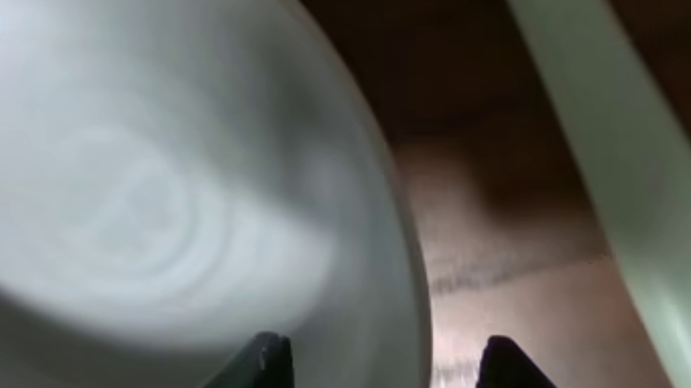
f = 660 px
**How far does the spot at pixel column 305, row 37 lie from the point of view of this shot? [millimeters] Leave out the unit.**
103

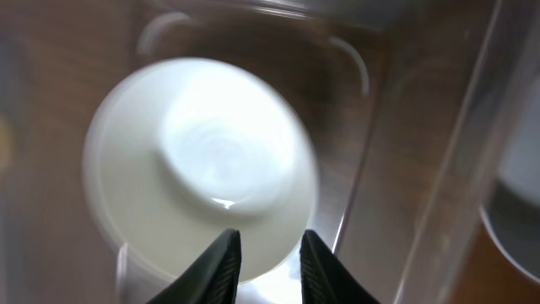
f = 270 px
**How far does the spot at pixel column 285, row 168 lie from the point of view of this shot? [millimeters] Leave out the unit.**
177

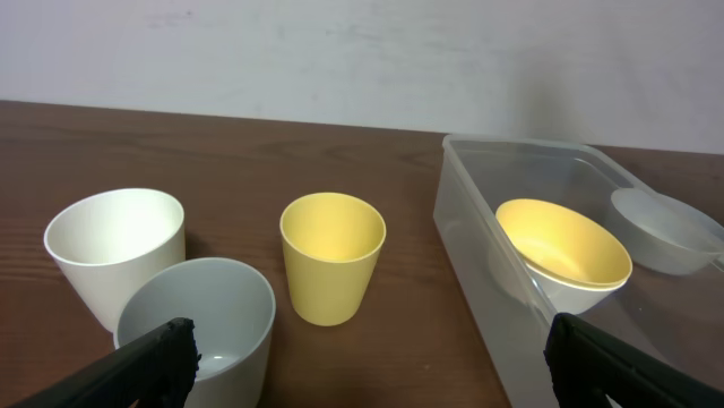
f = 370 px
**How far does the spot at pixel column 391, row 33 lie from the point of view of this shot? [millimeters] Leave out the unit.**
531

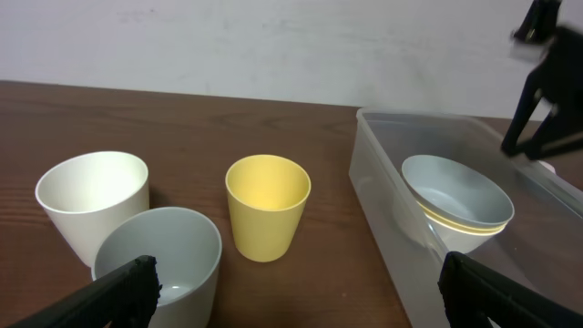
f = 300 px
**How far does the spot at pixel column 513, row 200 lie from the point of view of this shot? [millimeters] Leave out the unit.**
335

